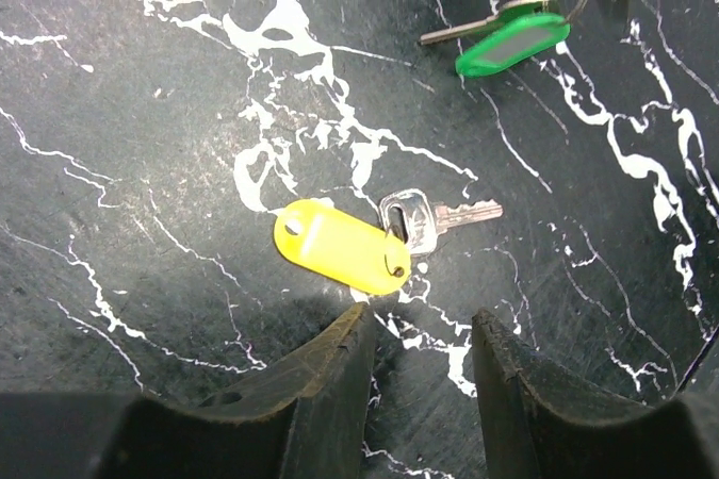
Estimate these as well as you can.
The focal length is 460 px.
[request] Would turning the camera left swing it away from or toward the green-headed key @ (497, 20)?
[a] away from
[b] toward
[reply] a
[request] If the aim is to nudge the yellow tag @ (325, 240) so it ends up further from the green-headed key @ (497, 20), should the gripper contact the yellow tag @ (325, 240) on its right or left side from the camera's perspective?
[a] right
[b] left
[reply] a
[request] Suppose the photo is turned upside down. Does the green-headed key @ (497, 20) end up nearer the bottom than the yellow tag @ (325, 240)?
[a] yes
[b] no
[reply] a
